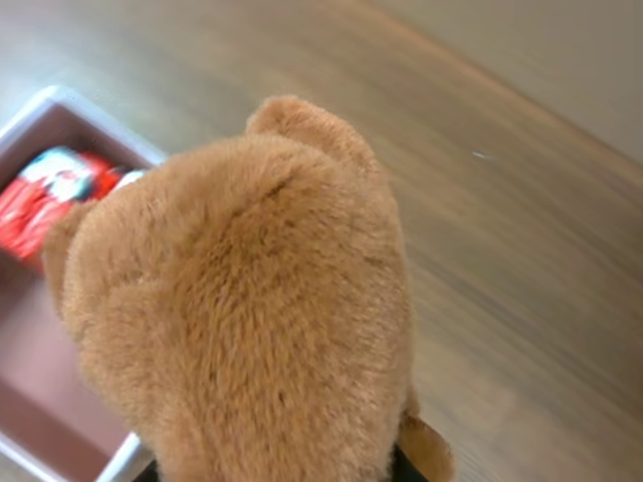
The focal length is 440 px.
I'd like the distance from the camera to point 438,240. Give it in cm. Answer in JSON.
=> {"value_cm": 41.6}
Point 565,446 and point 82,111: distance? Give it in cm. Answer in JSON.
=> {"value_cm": 47.2}
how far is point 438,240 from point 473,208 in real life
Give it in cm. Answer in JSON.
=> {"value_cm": 5.2}
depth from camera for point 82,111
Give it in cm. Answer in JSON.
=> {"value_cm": 29.4}
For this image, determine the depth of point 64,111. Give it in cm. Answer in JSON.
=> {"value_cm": 29.8}
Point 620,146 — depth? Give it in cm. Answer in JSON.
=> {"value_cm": 48.1}
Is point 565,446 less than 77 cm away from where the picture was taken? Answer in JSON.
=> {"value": true}
